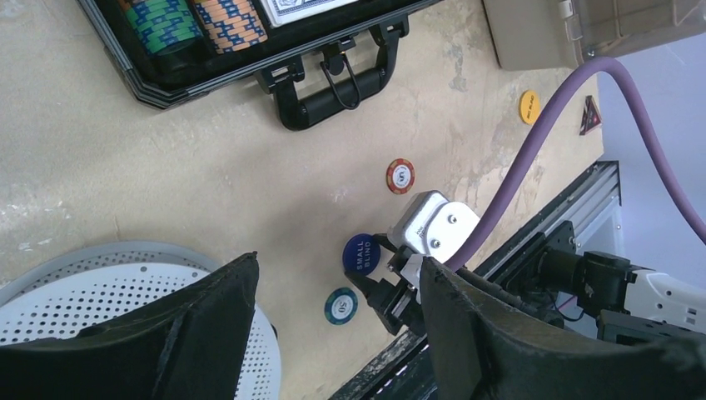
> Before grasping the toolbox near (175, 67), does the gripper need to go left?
yes
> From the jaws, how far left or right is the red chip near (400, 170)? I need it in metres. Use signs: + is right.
0.056
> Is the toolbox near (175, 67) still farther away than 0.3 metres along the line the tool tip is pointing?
no
